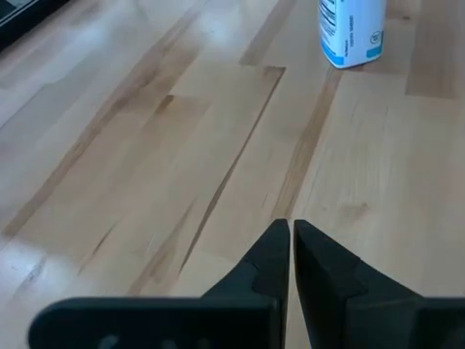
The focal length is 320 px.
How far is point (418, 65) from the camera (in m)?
0.215
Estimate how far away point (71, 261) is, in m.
0.175
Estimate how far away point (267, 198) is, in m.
0.175
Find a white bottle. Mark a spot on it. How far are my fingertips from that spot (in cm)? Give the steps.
Where the fingertips would meet: at (291, 232), depth ≈ 11.0 cm
White bottle: at (351, 18), depth ≈ 20.2 cm
Forward = object depth − fingertip depth = 20.2 − 11.0 = 9.2 cm
Right of the fingertips ≈ 4.7 cm
Down from the fingertips ≈ -12.1 cm
Total distance = √(forward² + right² + down²) = √(9.2² + 4.7² + (-12.1)²) = 15.9 cm
